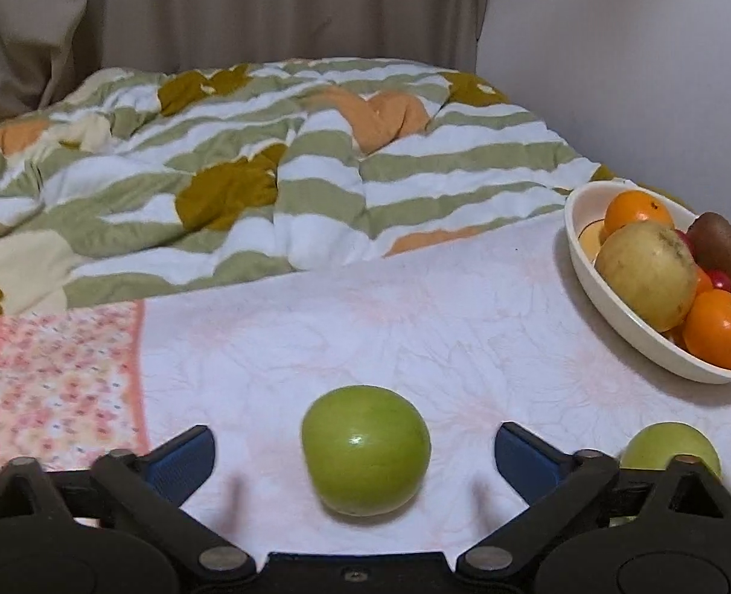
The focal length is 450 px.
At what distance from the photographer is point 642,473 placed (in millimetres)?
86

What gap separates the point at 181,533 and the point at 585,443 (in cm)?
20.5

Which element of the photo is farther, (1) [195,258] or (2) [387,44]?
(2) [387,44]

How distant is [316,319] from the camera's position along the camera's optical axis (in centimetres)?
24.6

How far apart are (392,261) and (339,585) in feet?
0.86

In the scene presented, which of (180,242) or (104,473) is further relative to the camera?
(180,242)

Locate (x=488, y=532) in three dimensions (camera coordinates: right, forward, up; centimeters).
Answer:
(5.4, 17.2, -10.1)

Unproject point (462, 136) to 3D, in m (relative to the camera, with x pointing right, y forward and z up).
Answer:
(0.187, 0.819, 0.311)

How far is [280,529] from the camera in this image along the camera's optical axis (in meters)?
0.17

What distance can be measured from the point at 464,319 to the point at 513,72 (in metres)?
1.16

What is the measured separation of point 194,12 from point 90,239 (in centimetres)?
85.3

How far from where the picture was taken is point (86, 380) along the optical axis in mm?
204

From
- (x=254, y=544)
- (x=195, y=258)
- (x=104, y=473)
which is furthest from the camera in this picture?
(x=195, y=258)

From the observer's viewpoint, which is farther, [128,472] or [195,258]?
[195,258]

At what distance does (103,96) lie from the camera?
2.715 ft

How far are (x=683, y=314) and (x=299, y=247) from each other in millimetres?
397

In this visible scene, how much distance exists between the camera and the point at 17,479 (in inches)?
2.84

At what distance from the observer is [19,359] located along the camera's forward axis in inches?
8.45

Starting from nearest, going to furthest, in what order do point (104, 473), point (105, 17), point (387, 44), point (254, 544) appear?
point (104, 473) < point (254, 544) < point (105, 17) < point (387, 44)

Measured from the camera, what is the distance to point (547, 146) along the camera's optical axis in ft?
2.67

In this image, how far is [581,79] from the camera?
92.7cm

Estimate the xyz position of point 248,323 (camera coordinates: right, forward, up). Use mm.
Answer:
(-64, 243, -14)

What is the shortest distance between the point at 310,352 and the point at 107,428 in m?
0.11
